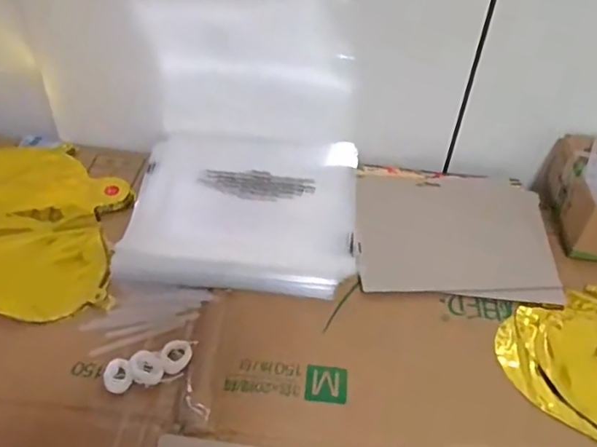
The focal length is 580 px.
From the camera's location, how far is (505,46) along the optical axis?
707mm

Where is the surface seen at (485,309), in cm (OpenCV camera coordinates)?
(17.4, 8.0, 53.9)

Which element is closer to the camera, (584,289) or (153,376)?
(153,376)

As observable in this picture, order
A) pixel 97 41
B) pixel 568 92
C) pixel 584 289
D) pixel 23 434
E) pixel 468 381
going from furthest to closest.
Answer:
pixel 568 92 > pixel 97 41 > pixel 584 289 > pixel 468 381 > pixel 23 434

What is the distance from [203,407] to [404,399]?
16.0 centimetres

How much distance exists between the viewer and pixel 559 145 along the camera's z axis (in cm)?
64.5

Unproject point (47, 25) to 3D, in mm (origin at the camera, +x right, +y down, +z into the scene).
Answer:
(-263, -208, 620)

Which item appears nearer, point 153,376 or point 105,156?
point 153,376

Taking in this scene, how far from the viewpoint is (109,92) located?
0.668m

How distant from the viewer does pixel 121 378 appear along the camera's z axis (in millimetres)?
465

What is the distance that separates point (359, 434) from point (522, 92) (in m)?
0.492

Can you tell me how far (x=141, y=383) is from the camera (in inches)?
18.30

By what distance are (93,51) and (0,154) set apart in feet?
0.536

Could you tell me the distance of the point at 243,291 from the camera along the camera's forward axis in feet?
1.767

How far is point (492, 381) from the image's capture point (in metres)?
0.487

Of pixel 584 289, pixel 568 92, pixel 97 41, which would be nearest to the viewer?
pixel 584 289

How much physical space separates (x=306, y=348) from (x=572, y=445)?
22.1 centimetres

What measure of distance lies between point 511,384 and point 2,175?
0.550m

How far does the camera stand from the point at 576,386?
1.582ft

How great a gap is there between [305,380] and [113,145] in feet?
1.277

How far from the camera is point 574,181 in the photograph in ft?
1.938

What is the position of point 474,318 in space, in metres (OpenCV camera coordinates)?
(0.162, 0.088, 0.534)

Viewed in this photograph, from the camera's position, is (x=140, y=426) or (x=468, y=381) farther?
(x=468, y=381)
